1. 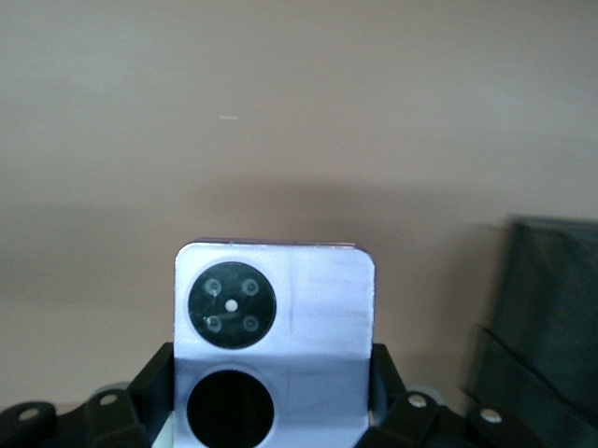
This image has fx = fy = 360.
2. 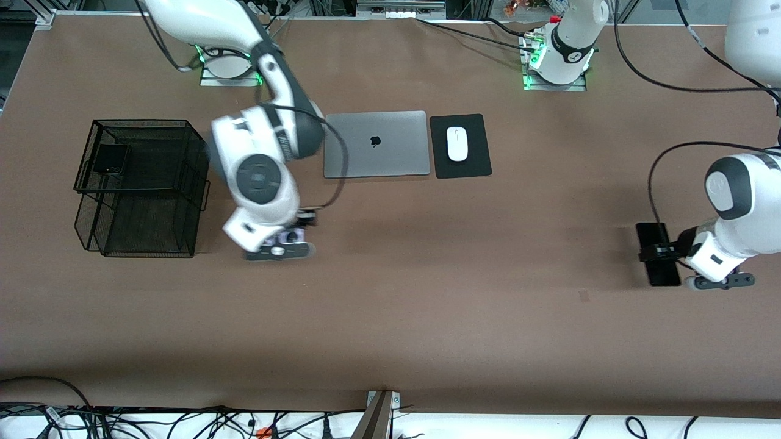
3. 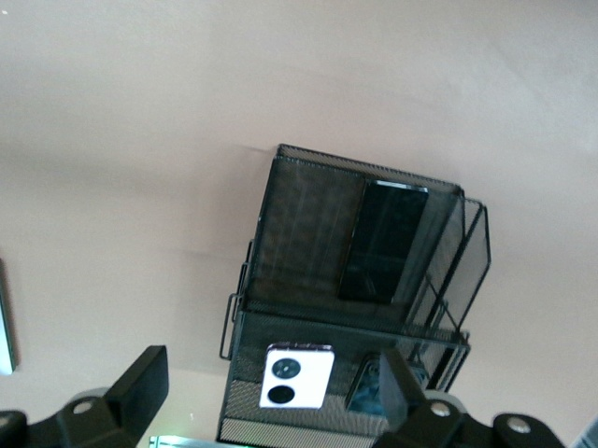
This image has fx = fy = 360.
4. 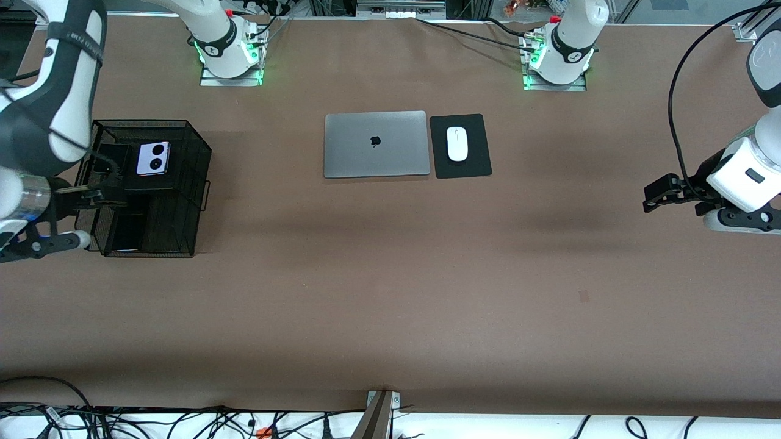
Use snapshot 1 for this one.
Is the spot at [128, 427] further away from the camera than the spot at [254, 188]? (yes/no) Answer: No.
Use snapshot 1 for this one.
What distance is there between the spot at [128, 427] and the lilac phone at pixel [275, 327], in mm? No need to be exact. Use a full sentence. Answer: The spot at [128, 427] and the lilac phone at pixel [275, 327] are 53 mm apart.
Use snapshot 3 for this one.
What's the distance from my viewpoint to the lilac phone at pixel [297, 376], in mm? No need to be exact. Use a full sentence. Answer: Judging by eye, the lilac phone at pixel [297, 376] is 395 mm from the camera.
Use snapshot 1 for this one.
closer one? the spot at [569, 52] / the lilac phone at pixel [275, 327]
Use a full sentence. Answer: Checking the spot at [569, 52] against the lilac phone at pixel [275, 327], the one with less depth is the lilac phone at pixel [275, 327].
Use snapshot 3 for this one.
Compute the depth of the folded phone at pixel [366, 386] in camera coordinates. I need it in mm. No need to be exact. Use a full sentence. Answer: The folded phone at pixel [366, 386] sits 423 mm from the camera.
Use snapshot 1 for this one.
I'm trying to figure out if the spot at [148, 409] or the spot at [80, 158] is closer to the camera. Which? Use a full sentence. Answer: Comparing the spot at [148, 409] and the spot at [80, 158], the smaller distance from the camera belongs to the spot at [148, 409].
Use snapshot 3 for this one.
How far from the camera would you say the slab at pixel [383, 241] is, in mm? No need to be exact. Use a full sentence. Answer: Seen from the camera, the slab at pixel [383, 241] lies at a depth of 466 mm.
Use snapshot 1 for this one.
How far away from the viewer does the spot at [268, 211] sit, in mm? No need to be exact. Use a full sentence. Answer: Judging by eye, the spot at [268, 211] is 346 mm from the camera.
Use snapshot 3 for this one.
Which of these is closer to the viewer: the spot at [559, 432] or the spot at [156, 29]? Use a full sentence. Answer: Of the spot at [559, 432] and the spot at [156, 29], nearest the camera position is the spot at [156, 29].
